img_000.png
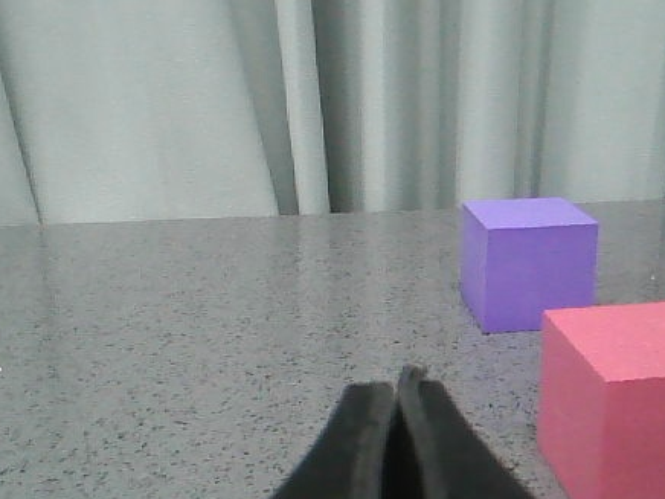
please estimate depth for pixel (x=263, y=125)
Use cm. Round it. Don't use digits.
Sixty-five centimetres.
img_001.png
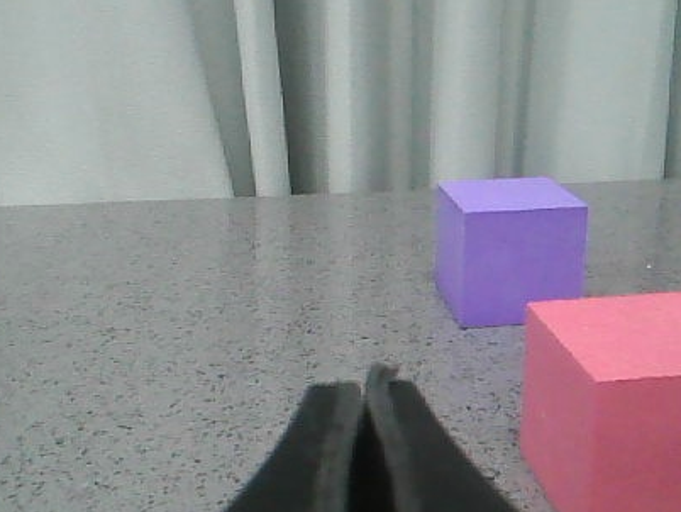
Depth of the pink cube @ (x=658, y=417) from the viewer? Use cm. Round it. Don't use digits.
Twenty-four centimetres.
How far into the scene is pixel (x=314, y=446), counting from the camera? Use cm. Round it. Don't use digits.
Ten centimetres.
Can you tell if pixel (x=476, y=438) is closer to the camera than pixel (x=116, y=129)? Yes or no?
Yes.
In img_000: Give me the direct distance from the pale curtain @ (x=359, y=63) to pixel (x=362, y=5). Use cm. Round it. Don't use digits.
Five centimetres.
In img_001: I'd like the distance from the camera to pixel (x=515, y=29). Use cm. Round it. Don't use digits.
Sixty-six centimetres.
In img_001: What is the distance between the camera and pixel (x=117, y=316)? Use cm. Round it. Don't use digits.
Forty-three centimetres.
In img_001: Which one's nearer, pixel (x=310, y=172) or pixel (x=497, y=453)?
Pixel (x=497, y=453).
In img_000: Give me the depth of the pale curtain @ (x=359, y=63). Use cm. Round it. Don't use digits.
Sixty-four centimetres.
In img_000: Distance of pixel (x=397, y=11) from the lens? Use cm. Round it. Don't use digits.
Sixty-two centimetres.
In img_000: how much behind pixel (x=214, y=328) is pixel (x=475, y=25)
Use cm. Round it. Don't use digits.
Twenty centimetres.
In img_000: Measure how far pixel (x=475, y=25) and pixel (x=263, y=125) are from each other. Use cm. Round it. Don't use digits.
Twenty centimetres.
